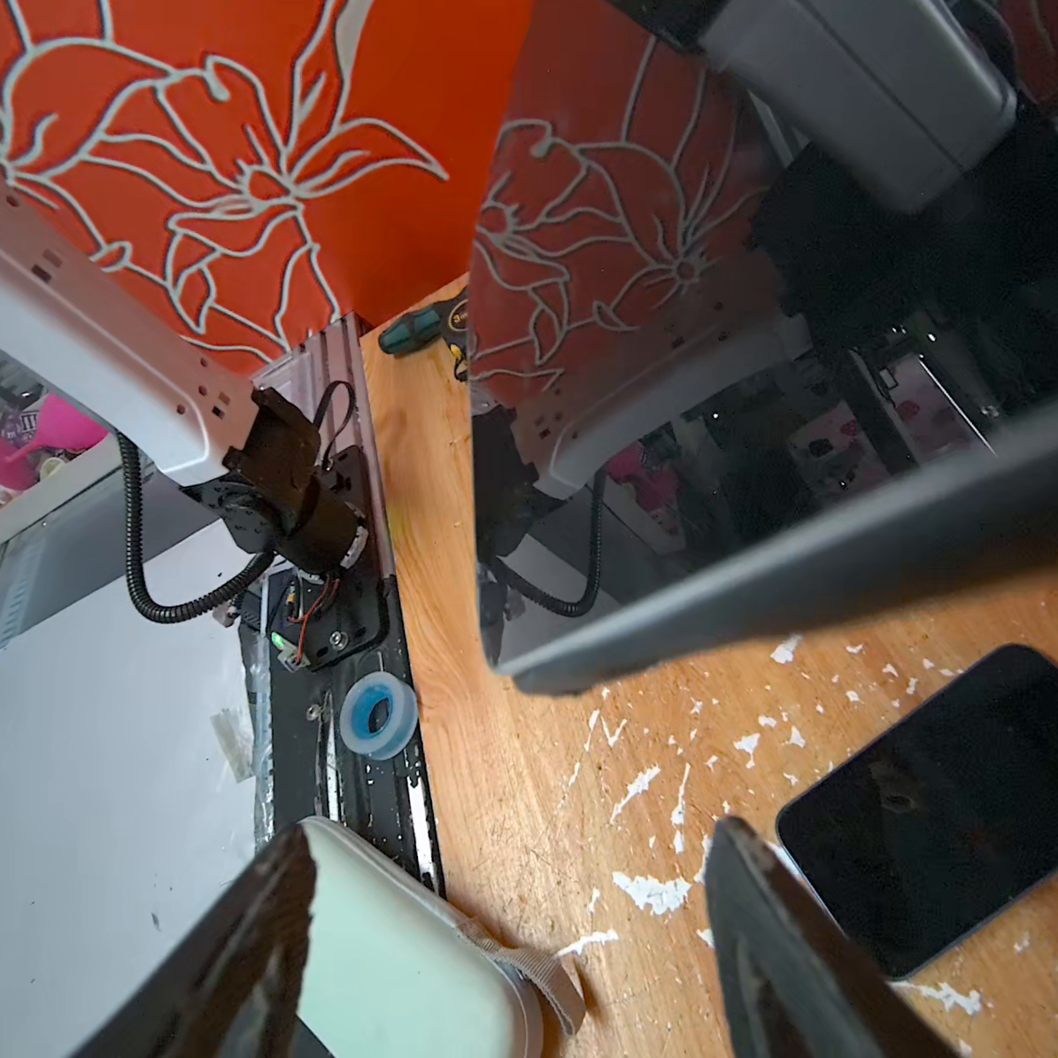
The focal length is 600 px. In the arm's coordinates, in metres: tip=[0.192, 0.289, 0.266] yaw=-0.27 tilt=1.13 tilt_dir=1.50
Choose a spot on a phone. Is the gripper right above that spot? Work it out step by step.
Phone: pixel (1012, 772)
Going straight down, the gripper lands at: (715, 921)
Offset right in the picture ~ 0.138 m
Offset up in the picture ~ 0.048 m
Picture right, in the arm's axes = (cos(yaw), sin(yaw)) = (cos(-0.27), sin(-0.27)) = (0.964, -0.267)
Picture up, in the arm's axes = (-sin(yaw), cos(yaw)) = (0.267, 0.964)
Move = offset right * picture right + offset up * picture up = 0.138 * (0.964, -0.267) + 0.048 * (0.267, 0.964) = (0.146, 0.009) m
Target = tip + move = (0.192, 0.289) + (0.146, 0.009) = (0.338, 0.298) m
Distance to move = sqrt(0.146**2 + 0.009**2) = 0.146 m
Lined up (within 0.02 m)? 0.146 >= 0.02, so no
